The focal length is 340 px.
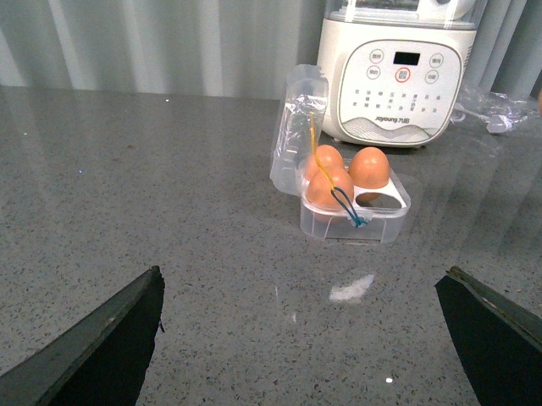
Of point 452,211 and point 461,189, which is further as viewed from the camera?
point 461,189

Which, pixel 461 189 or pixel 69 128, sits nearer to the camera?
pixel 461 189

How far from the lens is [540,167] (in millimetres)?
497

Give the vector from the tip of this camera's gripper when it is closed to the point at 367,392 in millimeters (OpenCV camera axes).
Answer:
(49, 88, 98)

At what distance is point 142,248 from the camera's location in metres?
0.300

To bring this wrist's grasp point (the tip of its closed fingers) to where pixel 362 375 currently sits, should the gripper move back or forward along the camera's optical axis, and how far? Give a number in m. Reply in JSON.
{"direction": "forward", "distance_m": 0.107}

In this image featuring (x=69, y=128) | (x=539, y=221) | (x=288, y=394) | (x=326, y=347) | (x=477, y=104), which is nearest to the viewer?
(x=288, y=394)

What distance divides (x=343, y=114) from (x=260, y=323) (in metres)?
0.334

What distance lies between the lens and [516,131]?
2.014 ft

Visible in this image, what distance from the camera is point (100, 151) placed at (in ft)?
1.555

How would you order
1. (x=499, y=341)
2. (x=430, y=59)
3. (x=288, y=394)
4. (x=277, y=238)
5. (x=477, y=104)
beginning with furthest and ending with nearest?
1. (x=477, y=104)
2. (x=430, y=59)
3. (x=277, y=238)
4. (x=288, y=394)
5. (x=499, y=341)

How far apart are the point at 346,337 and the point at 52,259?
24.7cm

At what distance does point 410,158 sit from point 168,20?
1.786ft

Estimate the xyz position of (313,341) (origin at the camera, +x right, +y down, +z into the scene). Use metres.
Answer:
(0.029, 0.090, 0.228)

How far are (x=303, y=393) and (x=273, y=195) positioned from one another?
0.748ft

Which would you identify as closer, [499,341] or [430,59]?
[499,341]

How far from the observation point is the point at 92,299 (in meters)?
0.249

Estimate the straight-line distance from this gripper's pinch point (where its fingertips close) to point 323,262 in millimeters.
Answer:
199

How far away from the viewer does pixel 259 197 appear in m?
0.383

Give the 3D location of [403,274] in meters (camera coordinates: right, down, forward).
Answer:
(0.113, 0.057, 0.287)

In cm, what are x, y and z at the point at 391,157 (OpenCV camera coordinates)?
(17.9, -7.4, 49.8)

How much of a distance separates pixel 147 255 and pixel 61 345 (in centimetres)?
23.6

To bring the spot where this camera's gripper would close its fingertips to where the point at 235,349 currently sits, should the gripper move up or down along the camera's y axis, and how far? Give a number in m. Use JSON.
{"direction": "down", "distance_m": 0.071}

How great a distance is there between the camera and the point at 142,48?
707mm

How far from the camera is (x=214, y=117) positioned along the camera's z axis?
24.77 inches

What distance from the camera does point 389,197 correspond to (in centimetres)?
34.5
